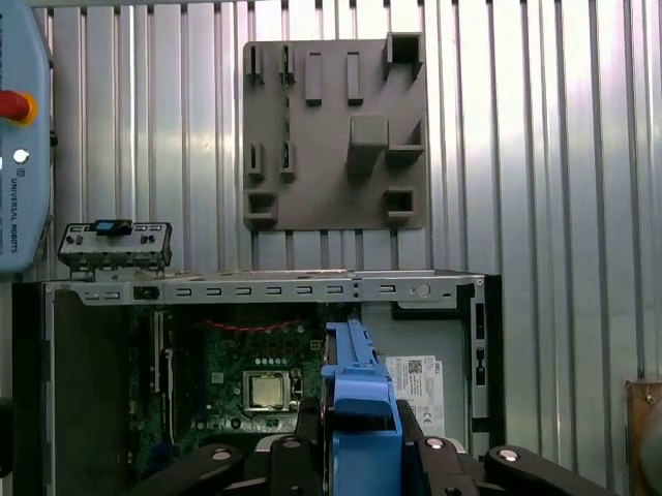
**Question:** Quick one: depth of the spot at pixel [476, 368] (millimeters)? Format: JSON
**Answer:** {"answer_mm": 298}

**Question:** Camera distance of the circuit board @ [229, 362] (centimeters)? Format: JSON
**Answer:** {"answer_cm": 45.0}

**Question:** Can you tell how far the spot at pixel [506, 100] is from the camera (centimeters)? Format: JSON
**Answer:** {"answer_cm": 47.1}

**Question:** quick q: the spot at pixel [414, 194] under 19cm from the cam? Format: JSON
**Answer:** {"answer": false}

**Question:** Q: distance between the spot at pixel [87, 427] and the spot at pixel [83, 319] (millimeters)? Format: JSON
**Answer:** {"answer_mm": 96}

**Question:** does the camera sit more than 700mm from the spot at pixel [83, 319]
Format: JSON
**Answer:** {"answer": false}

